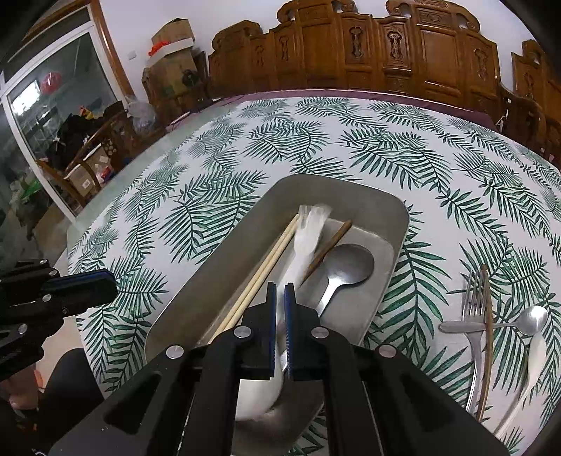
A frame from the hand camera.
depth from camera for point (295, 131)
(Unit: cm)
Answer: About 40 centimeters.
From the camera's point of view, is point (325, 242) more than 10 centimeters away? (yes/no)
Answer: yes
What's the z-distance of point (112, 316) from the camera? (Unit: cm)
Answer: It's 21 centimeters away.
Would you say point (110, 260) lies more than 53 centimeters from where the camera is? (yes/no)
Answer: no
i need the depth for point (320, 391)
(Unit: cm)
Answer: Looks like 12 centimeters.
